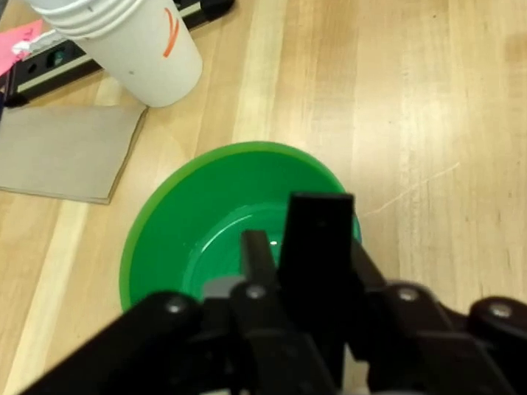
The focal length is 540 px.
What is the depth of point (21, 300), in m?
0.389
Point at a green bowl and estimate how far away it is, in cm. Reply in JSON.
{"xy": [182, 224], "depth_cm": 30.3}
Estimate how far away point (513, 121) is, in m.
0.281
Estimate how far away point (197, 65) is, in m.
0.400
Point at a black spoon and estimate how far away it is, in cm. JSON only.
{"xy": [318, 231], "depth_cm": 14.5}
